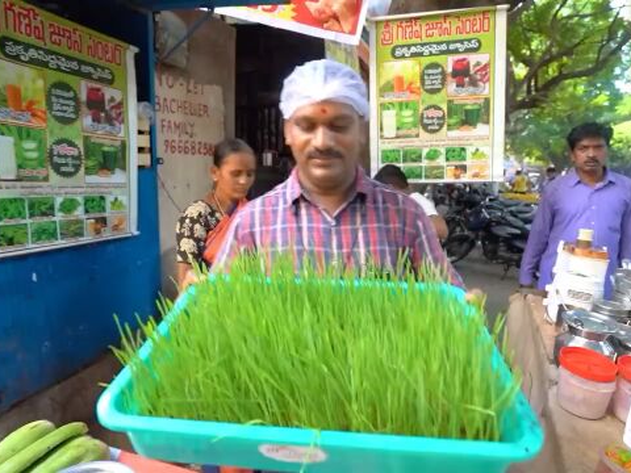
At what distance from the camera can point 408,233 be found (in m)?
1.37

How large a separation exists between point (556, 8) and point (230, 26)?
23.4 ft

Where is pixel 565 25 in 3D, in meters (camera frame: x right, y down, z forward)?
(4.89, -4.12, 8.57)

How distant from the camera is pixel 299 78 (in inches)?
46.7

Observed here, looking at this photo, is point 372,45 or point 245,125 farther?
point 245,125

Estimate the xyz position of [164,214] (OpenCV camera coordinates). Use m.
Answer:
(-1.14, -0.16, 3.36)

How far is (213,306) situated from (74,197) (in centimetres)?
197

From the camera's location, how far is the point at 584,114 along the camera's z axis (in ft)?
68.8

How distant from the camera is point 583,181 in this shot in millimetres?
2777

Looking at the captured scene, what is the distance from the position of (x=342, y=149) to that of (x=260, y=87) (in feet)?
14.2

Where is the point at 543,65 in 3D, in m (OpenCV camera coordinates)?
(4.72, -3.55, 9.09)

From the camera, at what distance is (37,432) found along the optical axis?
1.14m

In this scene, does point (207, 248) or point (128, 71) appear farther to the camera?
point (128, 71)

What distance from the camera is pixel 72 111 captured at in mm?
2358

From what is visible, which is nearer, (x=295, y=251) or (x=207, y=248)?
(x=295, y=251)

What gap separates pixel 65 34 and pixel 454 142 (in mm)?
2162

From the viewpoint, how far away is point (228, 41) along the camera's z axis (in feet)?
13.2

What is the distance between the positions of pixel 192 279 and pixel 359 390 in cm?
58

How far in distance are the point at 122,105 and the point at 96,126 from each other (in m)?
0.26

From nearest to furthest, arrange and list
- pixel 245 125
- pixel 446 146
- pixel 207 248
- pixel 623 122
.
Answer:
pixel 207 248
pixel 446 146
pixel 245 125
pixel 623 122

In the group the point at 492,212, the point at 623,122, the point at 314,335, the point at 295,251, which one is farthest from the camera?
the point at 623,122

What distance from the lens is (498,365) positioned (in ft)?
2.09

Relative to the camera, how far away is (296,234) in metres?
1.37
